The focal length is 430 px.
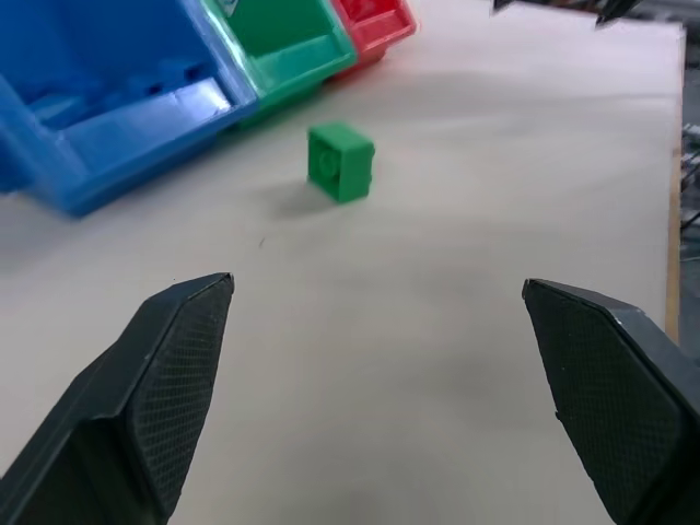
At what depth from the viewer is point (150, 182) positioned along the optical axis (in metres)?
0.23

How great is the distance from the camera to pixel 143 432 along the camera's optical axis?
2.33 inches

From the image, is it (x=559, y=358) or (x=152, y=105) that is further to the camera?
(x=152, y=105)

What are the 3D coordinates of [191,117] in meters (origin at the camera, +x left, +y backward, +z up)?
(0.077, -0.210, 0.072)

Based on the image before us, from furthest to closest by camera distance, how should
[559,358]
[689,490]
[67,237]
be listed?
1. [67,237]
2. [559,358]
3. [689,490]

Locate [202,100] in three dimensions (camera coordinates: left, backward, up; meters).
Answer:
(0.074, -0.217, 0.083)

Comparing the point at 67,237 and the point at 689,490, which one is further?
the point at 67,237

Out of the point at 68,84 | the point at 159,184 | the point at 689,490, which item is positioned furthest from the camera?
the point at 68,84

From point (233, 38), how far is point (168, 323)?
0.711ft

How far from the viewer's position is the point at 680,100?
1.250 feet

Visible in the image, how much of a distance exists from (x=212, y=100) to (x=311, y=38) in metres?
0.14

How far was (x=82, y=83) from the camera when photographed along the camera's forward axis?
26.4 centimetres

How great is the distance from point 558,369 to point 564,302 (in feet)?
0.04

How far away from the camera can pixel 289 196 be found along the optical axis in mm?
226

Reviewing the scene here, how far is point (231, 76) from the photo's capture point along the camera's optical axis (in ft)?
0.75

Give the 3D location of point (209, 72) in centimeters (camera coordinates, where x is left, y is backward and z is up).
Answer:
(7.4, -22.7, 10.2)

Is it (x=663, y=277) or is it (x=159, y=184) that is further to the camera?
(x=159, y=184)

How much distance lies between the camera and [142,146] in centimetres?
19.0

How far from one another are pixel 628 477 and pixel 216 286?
8.1 centimetres

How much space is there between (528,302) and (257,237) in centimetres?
13.1

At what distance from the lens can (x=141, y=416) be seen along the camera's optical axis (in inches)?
2.32

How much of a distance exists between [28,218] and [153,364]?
188mm

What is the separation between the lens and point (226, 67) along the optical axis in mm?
228
